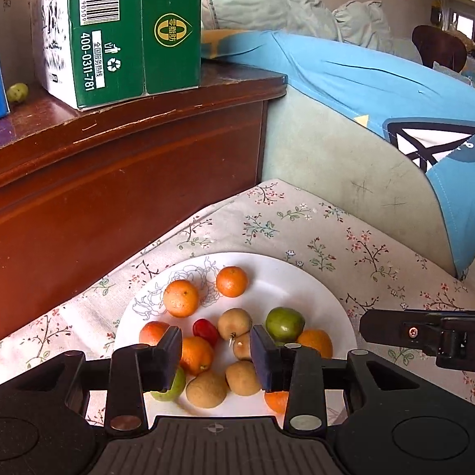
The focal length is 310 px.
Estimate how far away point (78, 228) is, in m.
0.268
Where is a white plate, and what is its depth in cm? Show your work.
Position in the image: (276, 283)
Opposite edges: (133, 298), (342, 307)
Span in pixels = sqrt((342 - 133)^2 + (307 - 298)^2) = 209 px
True span ≈ 19.4 cm
Distance = focal length * true span / span in pixels = 310 * 19.4 / 209 = 28.8 cm
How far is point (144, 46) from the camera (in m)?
0.194
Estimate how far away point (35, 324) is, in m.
0.262
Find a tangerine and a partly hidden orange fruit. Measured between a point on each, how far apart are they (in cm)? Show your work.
Tangerine: at (231, 280), depth ≈ 27.7 cm
Partly hidden orange fruit: at (180, 295), depth ≈ 26.0 cm
Difference across the image ≈ 4.5 cm
Depth difference = 27.7 - 26.0 = 1.7 cm
Straight-line distance = sqrt(difference across the image^2 + depth difference^2) = sqrt(4.5^2 + 1.7^2) = 4.8 cm
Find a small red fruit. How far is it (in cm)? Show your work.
Position in the image: (203, 328)
Opposite edges: (193, 323), (219, 339)
Span in pixels = sqrt((219 - 193)^2 + (339 - 323)^2) = 31 px
True span ≈ 2.5 cm
Distance = focal length * true span / span in pixels = 310 * 2.5 / 31 = 25.0 cm
